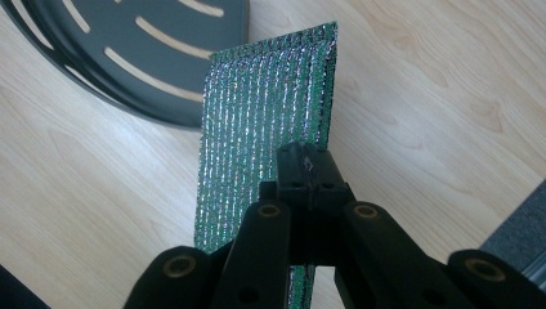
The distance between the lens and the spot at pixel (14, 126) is 25.8 cm.
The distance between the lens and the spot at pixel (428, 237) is 26.5 cm.
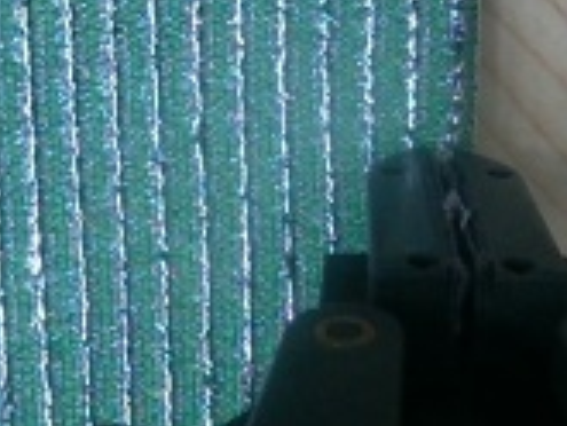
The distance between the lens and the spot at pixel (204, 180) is 10.7 cm.
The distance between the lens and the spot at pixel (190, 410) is 11.6 cm.
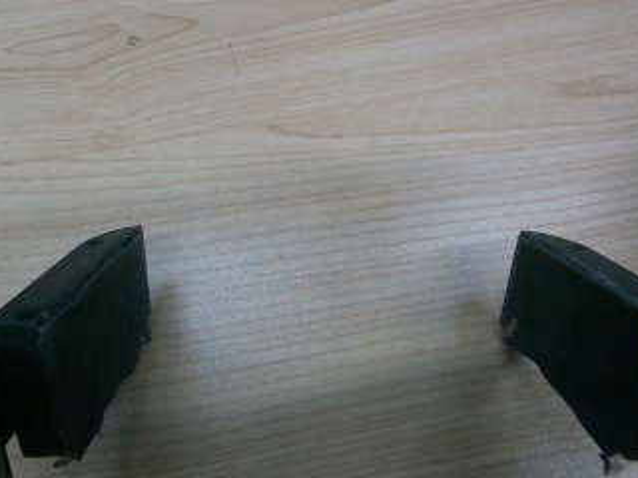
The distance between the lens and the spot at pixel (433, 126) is 15.7 cm.
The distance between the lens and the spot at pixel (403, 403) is 12.6 cm.
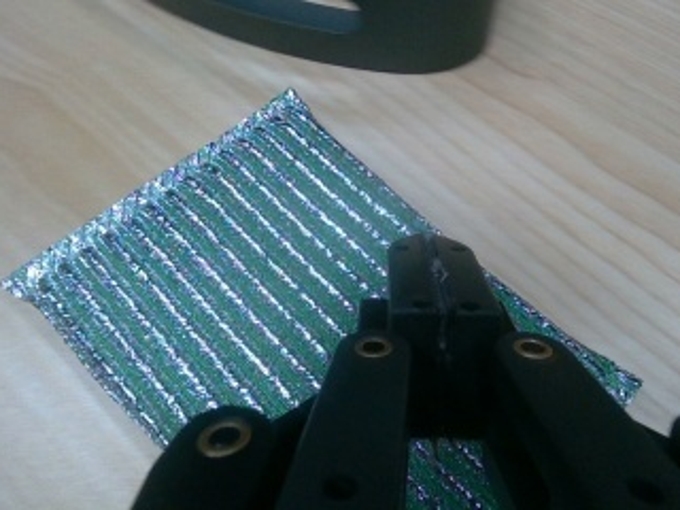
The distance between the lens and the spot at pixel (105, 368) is 12.4 cm.
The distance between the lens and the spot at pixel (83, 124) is 16.0 cm.
